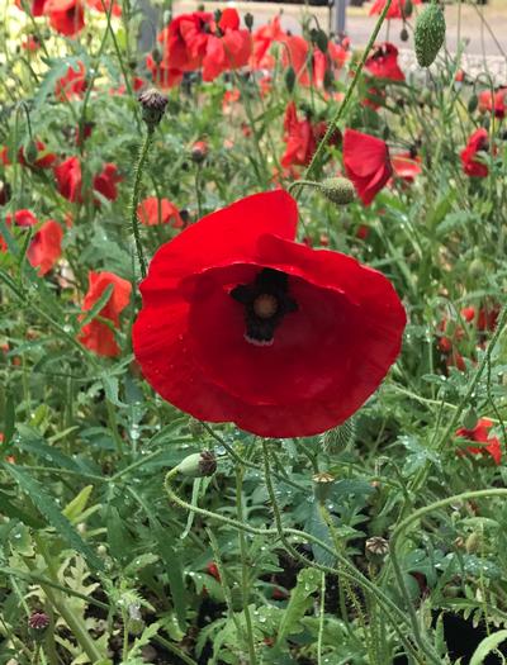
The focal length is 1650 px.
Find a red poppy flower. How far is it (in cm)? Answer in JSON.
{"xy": [265, 324], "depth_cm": 47.8}
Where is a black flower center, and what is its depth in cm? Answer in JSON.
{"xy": [265, 304], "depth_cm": 47.2}
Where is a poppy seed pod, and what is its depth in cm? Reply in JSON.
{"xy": [152, 107], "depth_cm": 49.9}
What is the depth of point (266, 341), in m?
0.469
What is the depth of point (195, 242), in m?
0.427
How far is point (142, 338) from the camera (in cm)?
43.9
